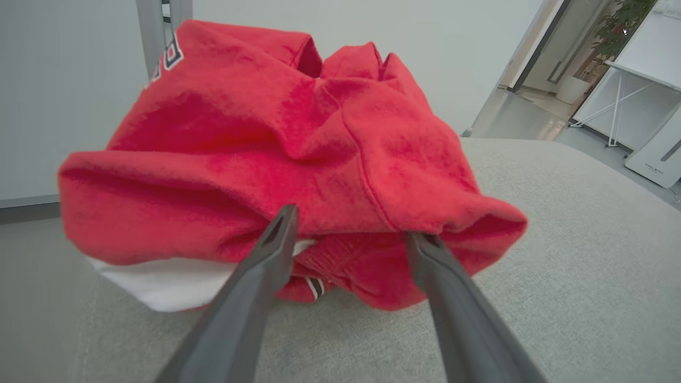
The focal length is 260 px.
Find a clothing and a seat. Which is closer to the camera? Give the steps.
Clothing: at (298, 132), depth ≈ 11.8 cm
Seat: at (559, 224), depth ≈ 32.3 cm
Depths: 11.8 < 32.3
Closer: clothing
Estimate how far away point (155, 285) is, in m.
0.120
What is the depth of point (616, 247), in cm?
32.0
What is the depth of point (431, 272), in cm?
7.9
